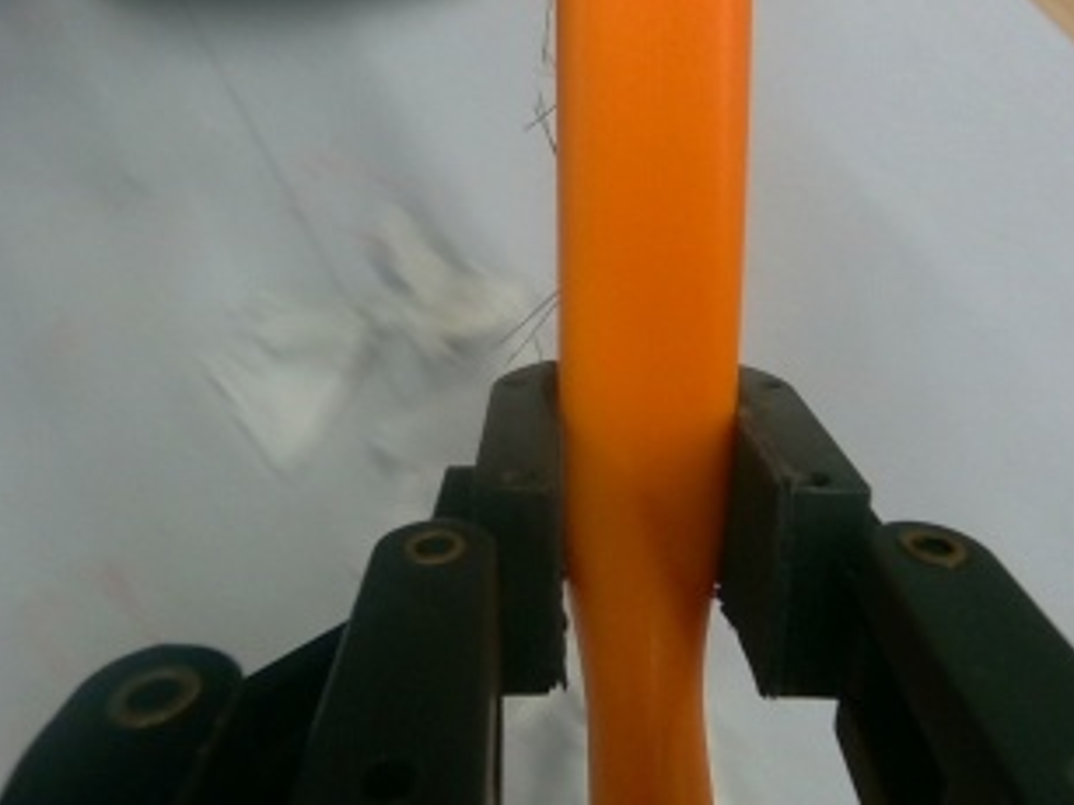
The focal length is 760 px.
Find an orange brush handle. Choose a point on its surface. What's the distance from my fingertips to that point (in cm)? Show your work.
Where the fingertips would meet: at (629, 428), depth ≈ 11.2 cm
Orange brush handle: at (655, 19), depth ≈ 7.9 cm
Forward = object depth − fingertip depth = 7.9 − 11.2 = -3.3 cm
Right of the fingertips ≈ 0.0 cm
Down from the fingertips ≈ -4.4 cm
Total distance = √(forward² + right² + down²) = √((-3.3)² + 0.0² + (-4.4)²) = 5.5 cm
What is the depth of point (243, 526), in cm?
21.7
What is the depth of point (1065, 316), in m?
0.261
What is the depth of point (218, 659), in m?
0.061
